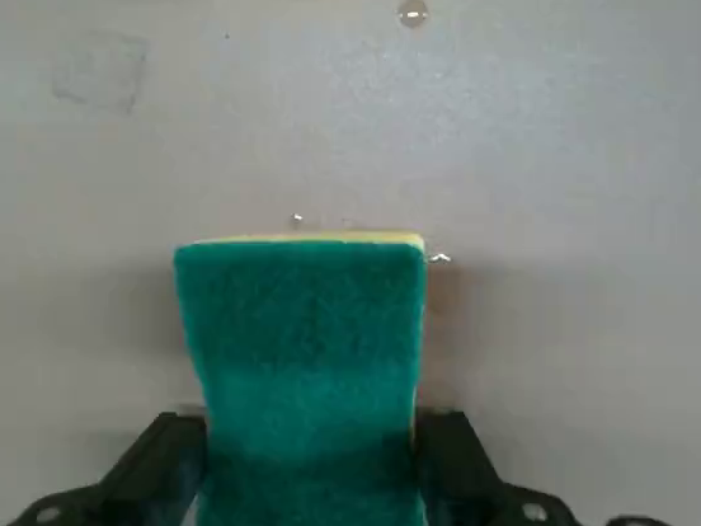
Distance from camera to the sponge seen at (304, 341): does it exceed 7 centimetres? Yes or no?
yes
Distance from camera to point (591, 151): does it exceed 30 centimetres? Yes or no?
no
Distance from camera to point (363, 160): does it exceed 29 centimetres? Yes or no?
no
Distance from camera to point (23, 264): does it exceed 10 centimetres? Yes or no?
yes
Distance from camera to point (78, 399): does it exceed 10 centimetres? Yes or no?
yes
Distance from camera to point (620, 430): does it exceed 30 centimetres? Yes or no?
no
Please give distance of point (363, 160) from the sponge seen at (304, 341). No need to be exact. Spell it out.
six centimetres
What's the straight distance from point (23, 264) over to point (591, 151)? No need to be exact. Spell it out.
nineteen centimetres
